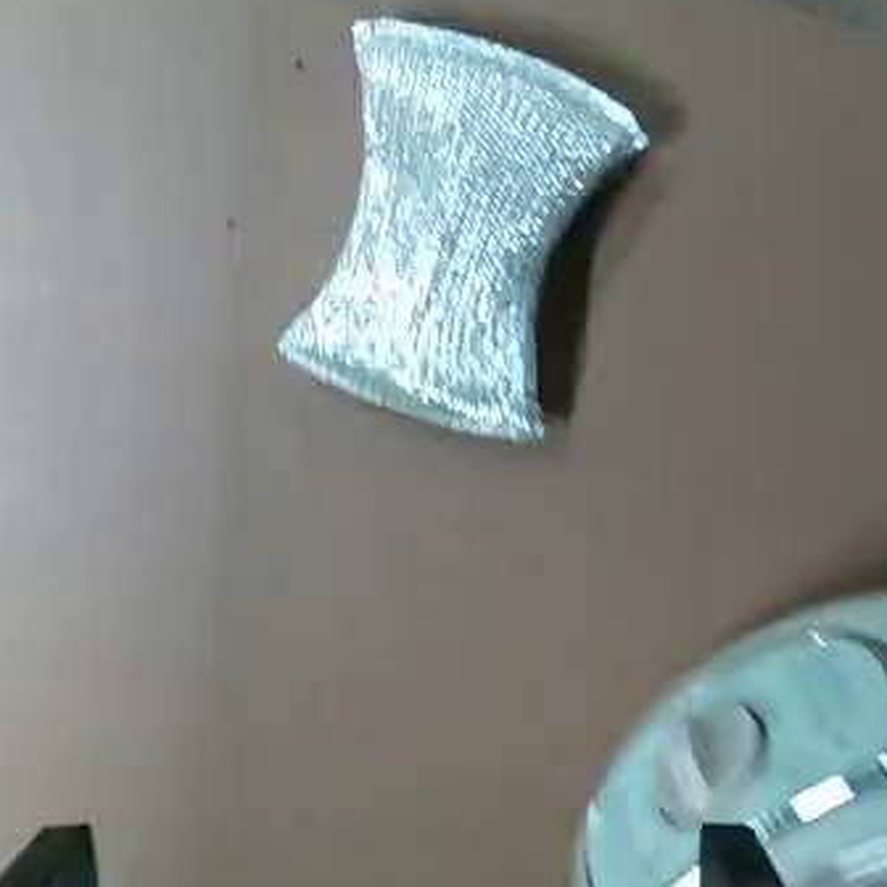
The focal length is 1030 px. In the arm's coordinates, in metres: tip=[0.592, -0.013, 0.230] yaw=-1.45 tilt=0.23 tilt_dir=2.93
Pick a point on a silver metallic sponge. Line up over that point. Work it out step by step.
Silver metallic sponge: pixel (460, 236)
Where the gripper would land: (485, 439)
Error right in the image ≈ -0.008 m
Error up in the image ≈ 0.068 m
Image right, in the arm's axes = (cos(yaw), sin(yaw)) = (cos(-1.45), sin(-1.45)) = (0.121, -0.993)
Image up, in the arm's axes = (-sin(yaw), cos(yaw)) = (0.993, 0.121)
Move = error right * image right + error up * image up = -0.008 * (0.121, -0.993) + 0.068 * (0.993, 0.121) = (0.067, 0.016) m
Target = tip + move = (0.592, -0.013) + (0.067, 0.016) = (0.659, 0.003) m
Distance to move = sqrt(0.067^2 + 0.016^2) = 0.069 m
Lined up before moving (within 0.02 m)? 0.069 >= 0.02, so no
